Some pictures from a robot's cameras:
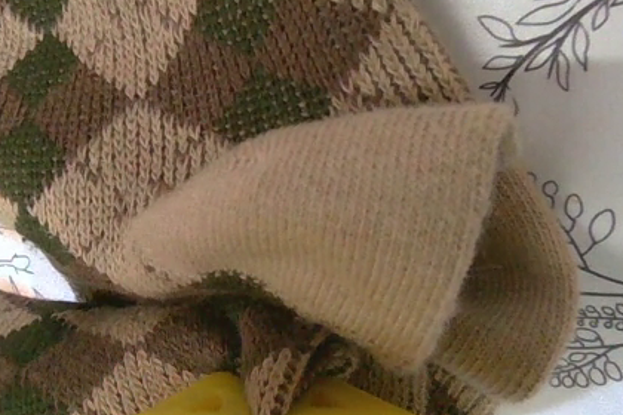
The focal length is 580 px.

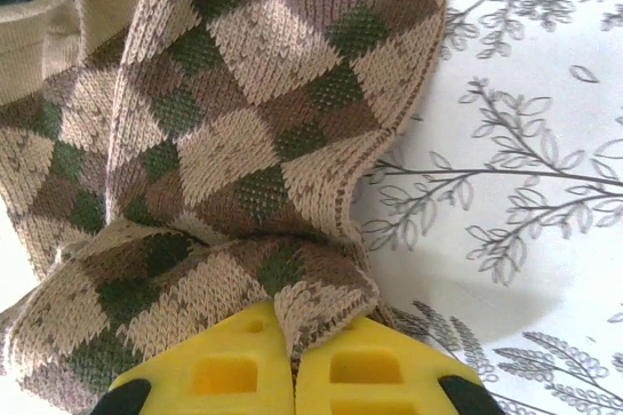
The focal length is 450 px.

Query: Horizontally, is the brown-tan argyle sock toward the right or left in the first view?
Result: left
